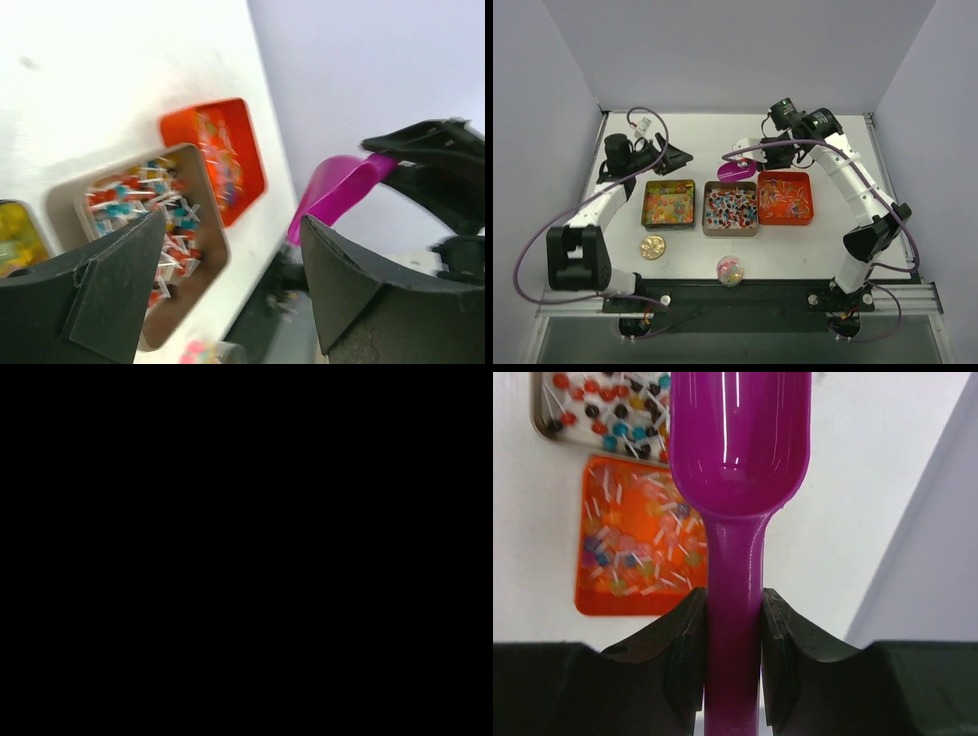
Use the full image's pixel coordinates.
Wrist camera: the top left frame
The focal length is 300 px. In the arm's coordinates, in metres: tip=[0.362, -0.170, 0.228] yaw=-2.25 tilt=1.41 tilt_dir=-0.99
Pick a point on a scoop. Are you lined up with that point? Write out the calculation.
Scoop: pixel (341, 190)
Spot straight below the gripper: (17, 243)
Offset right in the image ≈ 0.158 m
Offset up in the image ≈ 0.058 m
Image right, in the arm's axes = (cos(yaw), sin(yaw)) = (cos(-2.25), sin(-2.25)) = (-0.628, -0.778)
Image up, in the arm's axes = (-sin(yaw), cos(yaw)) = (0.778, -0.628)
Move = offset right × image right + offset up × image up = 0.158 × (-0.628, -0.778) + 0.058 × (0.778, -0.628) = (-0.054, -0.159) m
New position = tip + move = (0.362, -0.170) + (-0.054, -0.159) = (0.308, -0.329) m
Distance to move = √((-0.054)² + (-0.159)²) = 0.168 m
Lined up (within 0.02 m)? 0.168 ≥ 0.02, so no
